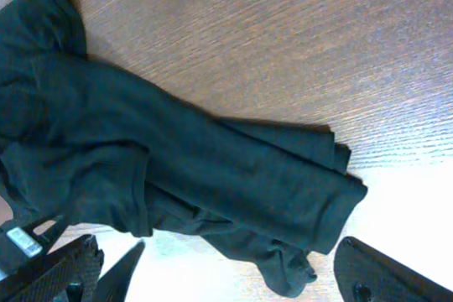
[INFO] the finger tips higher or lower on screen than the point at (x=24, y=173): lower
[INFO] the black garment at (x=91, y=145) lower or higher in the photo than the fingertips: higher
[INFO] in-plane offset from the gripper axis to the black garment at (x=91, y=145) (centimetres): 17.5 to the left and 7.9 down
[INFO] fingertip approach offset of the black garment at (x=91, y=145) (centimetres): 27.0
